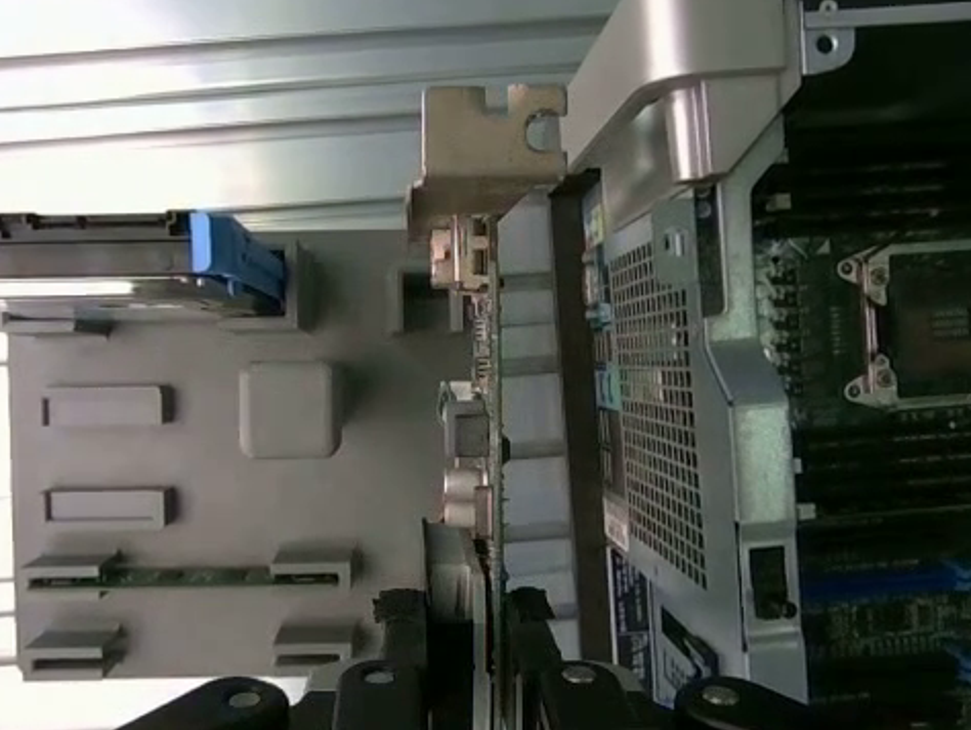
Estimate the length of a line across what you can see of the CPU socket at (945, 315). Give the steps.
True size ≈ 7.4 cm
Edges: (942, 242), (950, 404)
Size in the image = √((950 − 942)² + (404 − 242)²) = 162 px
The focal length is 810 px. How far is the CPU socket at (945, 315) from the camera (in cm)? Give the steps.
Depth = focal length × true size / size in the image = 810 × 7.4 / 162 = 37.0 cm
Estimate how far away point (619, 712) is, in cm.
9.7
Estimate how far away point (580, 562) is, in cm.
37.2
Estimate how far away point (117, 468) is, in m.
0.375
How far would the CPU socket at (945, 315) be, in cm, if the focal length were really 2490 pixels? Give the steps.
Depth = focal length × true size / size in the image = 2490 × 7.4 / 162 = 113.7 cm
